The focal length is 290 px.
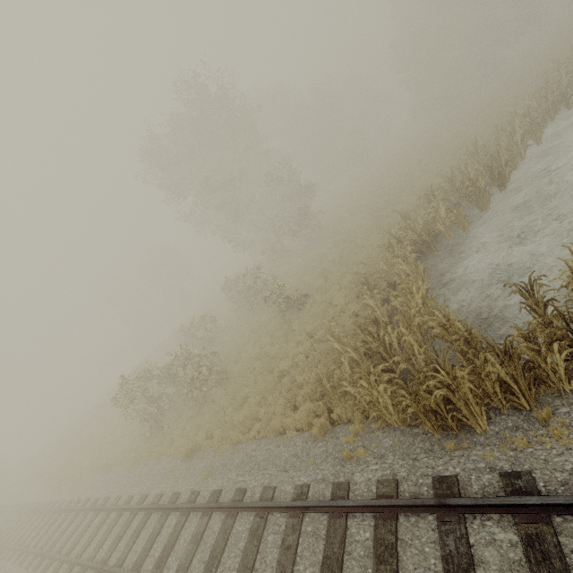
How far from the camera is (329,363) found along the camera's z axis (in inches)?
399

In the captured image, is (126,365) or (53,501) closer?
(53,501)

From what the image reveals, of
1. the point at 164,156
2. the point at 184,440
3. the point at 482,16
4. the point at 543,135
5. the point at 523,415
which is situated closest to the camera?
the point at 523,415

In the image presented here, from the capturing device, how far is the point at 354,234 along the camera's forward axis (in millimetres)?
20781

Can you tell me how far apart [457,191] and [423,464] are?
1307cm

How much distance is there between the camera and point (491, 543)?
3941mm

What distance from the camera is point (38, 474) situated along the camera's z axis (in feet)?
70.1

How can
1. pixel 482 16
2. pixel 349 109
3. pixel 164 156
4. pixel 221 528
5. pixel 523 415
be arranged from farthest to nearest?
1. pixel 349 109
2. pixel 482 16
3. pixel 164 156
4. pixel 221 528
5. pixel 523 415

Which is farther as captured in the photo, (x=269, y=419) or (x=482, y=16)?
(x=482, y=16)

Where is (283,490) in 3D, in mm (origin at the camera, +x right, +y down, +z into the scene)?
(-74, 4818, 6777)

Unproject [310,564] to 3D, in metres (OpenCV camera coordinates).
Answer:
(0.43, 4.99, 5.14)

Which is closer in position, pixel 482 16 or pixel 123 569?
pixel 123 569

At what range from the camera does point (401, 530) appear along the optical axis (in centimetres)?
470

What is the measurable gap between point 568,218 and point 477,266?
114 inches

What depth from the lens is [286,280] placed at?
22.5 meters

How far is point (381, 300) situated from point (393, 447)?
6.89 metres

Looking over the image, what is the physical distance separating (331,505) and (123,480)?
11633 millimetres

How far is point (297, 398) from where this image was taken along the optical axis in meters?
9.35

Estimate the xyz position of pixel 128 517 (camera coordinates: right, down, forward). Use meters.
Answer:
(-5.39, 7.87, 9.78)
